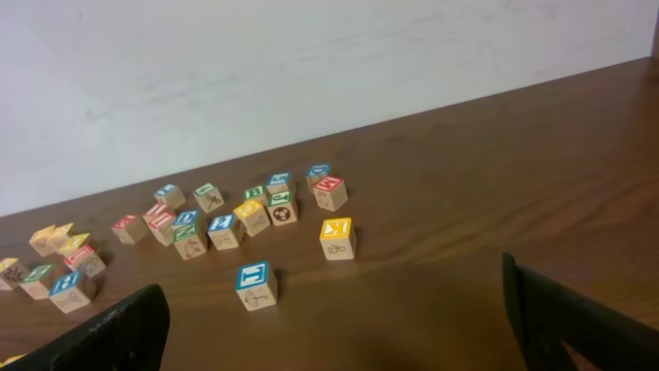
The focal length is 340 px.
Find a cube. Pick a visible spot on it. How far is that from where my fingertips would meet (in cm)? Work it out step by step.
Where the fingertips would meet: pixel (325, 306), depth: about 9.5 cm
Cube: pixel (74, 288), depth: about 36.8 cm
Ahead = object depth - fingertip depth = 36.8 - 9.5 = 27.3 cm
Right of the fingertips: about -28.0 cm
Down from the fingertips: about 8.1 cm
Straight-line distance = sqrt(ahead^2 + right^2 + down^2) = sqrt(27.3^2 + (-28.0)^2 + 8.1^2) = 39.9 cm
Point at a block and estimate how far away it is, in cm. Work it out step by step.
Location: (257, 288)
Opposite edges: (251, 265), (261, 307)
Span in the image = sqrt((261 - 251)^2 + (307 - 265)^2) = 43 px
True span: about 4.0 cm
Depth = focal length * true span / span in the image = 340 * 4.0 / 43 = 31.6 cm
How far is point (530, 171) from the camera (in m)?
0.390
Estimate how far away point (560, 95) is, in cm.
53.3
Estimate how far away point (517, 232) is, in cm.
31.7
